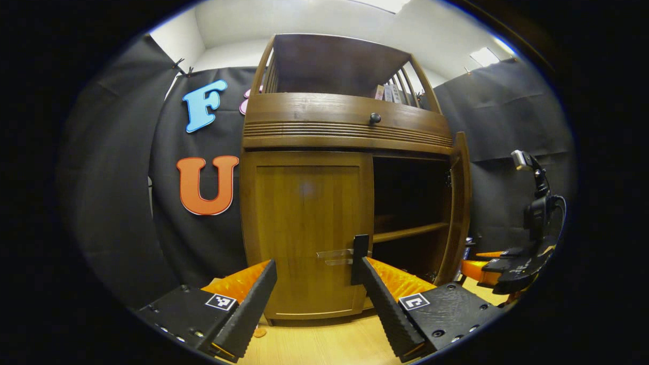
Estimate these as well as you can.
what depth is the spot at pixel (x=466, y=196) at 32.2 cm, roughly.
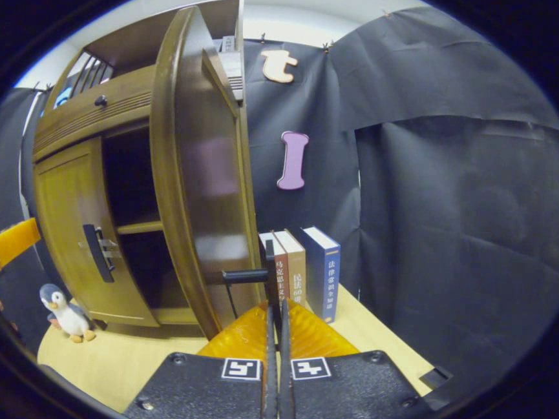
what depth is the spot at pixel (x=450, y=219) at 51.3 cm, roughly.
